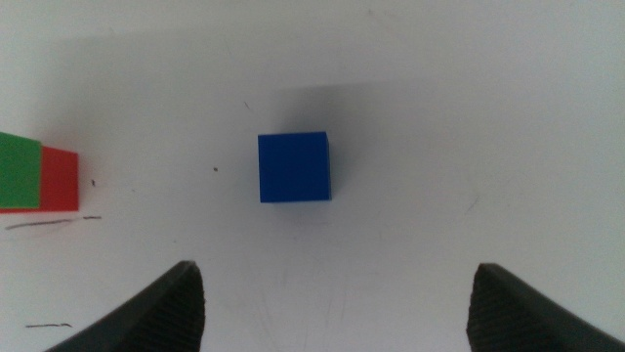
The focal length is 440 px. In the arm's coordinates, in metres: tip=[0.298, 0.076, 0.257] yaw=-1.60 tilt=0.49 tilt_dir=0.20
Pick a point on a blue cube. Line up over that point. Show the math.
Blue cube: pixel (294, 153)
Going straight down, the gripper lands at: (357, 249)
Error right in the picture ≈ -0.043 m
Error up in the picture ≈ 0.069 m
Picture right, in the arm's axes = (cos(yaw), sin(yaw)) = (cos(-1.60), sin(-1.60)) = (-0.029, -1.000)
Picture up, in the arm's axes = (-sin(yaw), cos(yaw)) = (1.000, -0.029)
Move = error right × picture right + error up × picture up = -0.043 × (-0.029, -1.000) + 0.069 × (1.000, -0.029) = (0.070, 0.041) m
Target = tip + move = (0.298, 0.076) + (0.070, 0.041) = (0.368, 0.117) m
Length of the move = √(0.070² + 0.041²) = 0.081 m
Lined up before the move (within 0.02 m)? 0.081 ≥ 0.02, so no
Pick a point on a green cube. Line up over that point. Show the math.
Green cube: pixel (20, 150)
Going straight down, the gripper lands at: (357, 249)
Error right in the picture ≈ -0.226 m
Error up in the picture ≈ 0.068 m
Picture right, in the arm's axes = (cos(yaw), sin(yaw)) = (cos(-1.60), sin(-1.60)) = (-0.029, -1.000)
Picture up, in the arm's axes = (-sin(yaw), cos(yaw)) = (1.000, -0.029)
Move = error right × picture right + error up × picture up = -0.226 × (-0.029, -1.000) + 0.068 × (1.000, -0.029) = (0.075, 0.224) m
Target = tip + move = (0.298, 0.076) + (0.075, 0.224) = (0.373, 0.300) m
Length of the move = √(0.075² + 0.224²) = 0.236 m
Lined up before the move (within 0.02 m)? 0.236 ≥ 0.02, so no
